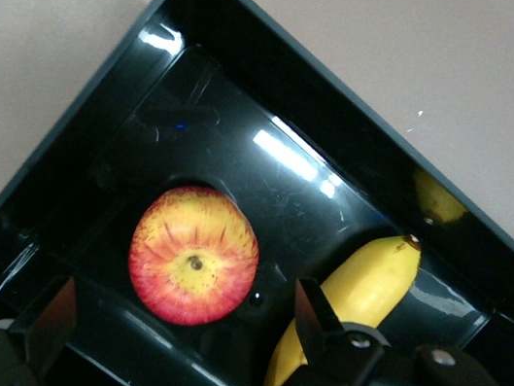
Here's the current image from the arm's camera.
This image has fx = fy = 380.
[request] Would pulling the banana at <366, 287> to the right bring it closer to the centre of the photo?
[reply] no
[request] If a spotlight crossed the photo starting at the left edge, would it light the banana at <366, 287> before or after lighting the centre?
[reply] after
